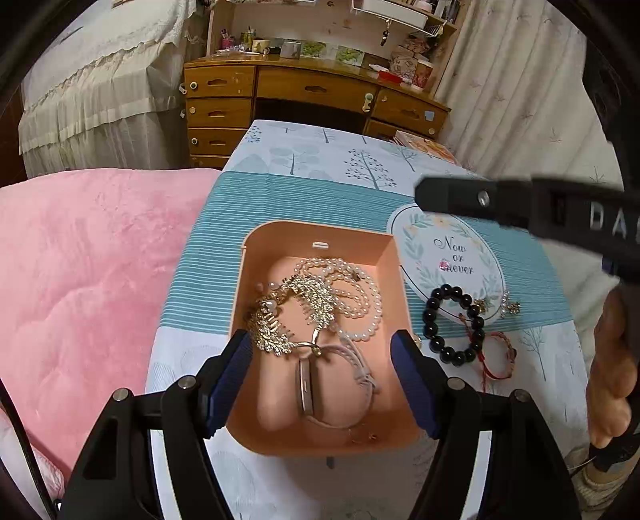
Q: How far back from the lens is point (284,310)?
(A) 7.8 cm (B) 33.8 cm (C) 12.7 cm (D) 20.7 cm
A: (D)
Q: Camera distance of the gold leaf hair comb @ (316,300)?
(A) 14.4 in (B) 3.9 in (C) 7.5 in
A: (C)
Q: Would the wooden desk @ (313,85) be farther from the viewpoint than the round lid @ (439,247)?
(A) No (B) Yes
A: (B)
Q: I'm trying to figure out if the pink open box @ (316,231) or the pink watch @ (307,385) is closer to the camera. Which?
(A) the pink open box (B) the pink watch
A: (B)
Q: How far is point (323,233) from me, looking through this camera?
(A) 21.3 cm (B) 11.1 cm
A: (A)
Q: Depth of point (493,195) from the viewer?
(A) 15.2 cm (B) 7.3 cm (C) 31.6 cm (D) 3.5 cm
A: (B)
